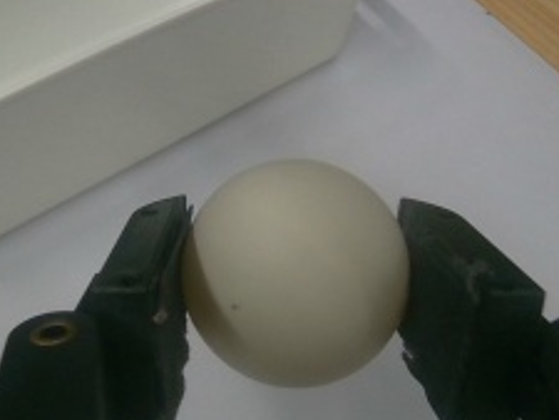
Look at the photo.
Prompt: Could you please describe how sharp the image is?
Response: Rather soft and slightly blurry

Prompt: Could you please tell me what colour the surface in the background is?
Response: White or pale grey, mostly

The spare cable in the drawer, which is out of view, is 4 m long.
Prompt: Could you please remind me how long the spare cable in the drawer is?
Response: 4 m

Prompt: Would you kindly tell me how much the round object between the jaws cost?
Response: I'm sorry, but I can't tell its price from the photo.

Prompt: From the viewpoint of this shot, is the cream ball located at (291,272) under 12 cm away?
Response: yes

